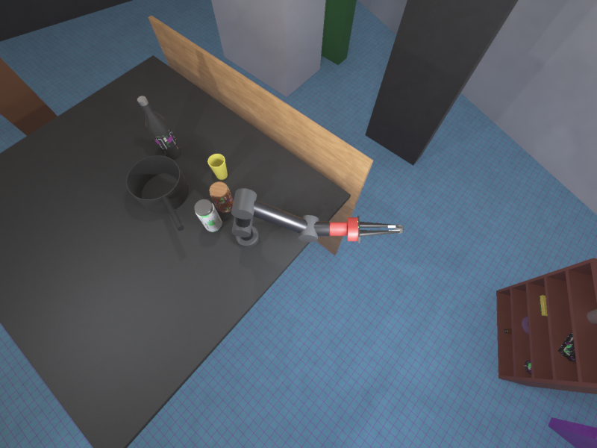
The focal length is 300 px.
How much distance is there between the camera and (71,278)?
3.585 ft

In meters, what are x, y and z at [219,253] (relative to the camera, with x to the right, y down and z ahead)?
(-0.299, 0.112, 1.137)

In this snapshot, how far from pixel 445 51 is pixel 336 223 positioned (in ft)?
4.437

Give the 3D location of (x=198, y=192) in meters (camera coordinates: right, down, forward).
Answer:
(-0.417, -0.132, 1.245)

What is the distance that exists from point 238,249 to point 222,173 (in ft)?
1.071

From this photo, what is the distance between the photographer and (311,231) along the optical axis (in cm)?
96.9

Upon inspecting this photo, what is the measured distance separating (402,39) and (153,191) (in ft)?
5.339

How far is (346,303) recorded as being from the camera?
198.8 centimetres

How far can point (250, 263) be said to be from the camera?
1.121 m

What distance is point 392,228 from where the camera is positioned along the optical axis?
2.212 metres

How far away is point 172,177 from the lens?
4.161 ft

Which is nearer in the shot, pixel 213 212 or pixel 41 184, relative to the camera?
pixel 213 212

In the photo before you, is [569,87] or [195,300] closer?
[195,300]

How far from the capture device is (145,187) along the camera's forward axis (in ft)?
4.093

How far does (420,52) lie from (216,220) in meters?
1.551

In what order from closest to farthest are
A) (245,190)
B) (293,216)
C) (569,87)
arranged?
(245,190), (293,216), (569,87)

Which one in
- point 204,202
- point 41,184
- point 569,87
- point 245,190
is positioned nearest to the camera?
point 245,190

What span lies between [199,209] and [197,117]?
0.595m

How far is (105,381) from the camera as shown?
3.141 feet

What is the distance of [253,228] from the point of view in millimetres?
1142

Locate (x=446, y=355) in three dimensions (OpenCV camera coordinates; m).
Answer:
(0.922, 0.815, 1.865)

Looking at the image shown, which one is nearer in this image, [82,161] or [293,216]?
[293,216]

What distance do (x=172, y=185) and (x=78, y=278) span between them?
1.572ft
